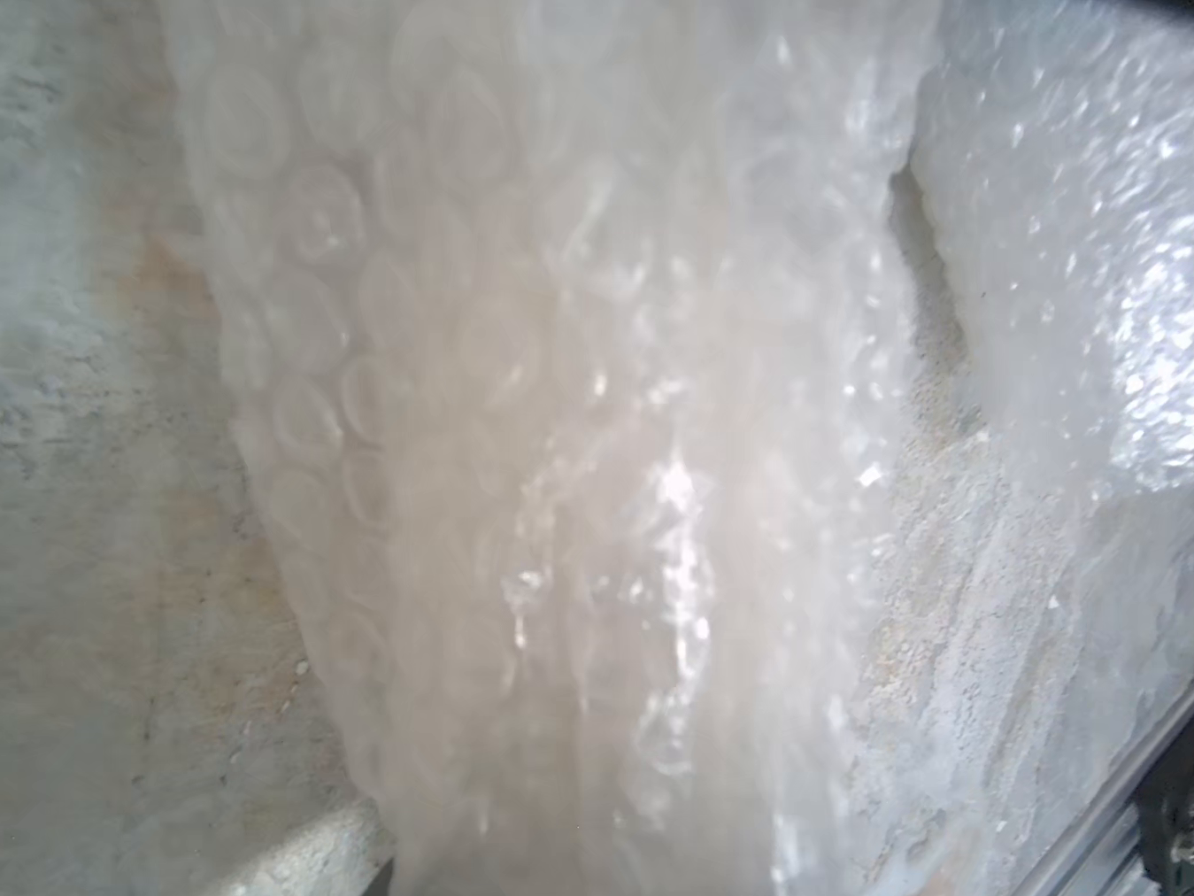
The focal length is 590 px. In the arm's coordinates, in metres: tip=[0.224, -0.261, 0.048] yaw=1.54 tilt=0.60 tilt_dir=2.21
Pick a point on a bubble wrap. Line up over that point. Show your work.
Bubble wrap: pixel (1193, 205)
Spot straight below the gripper: (520, 758)
Error right in the picture ≈ 0.144 m
Error up in the picture ≈ 0.112 m
Picture right, in the arm's axes = (cos(yaw), sin(yaw)) = (cos(1.54), sin(1.54)) = (0.031, 1.000)
Picture up, in the arm's axes = (-sin(yaw), cos(yaw)) = (-1.000, 0.031)
Move = error right × picture right + error up × picture up = 0.144 × (0.031, 1.000) + 0.112 × (-1.000, 0.031) = (-0.108, 0.147) m
New position = tip + move = (0.224, -0.261) + (-0.108, 0.147) = (0.116, -0.114) m
Distance to move = √((-0.108)² + 0.147²) = 0.182 m
Lined up already (within 0.02 m)? 0.182 ≥ 0.02, so no
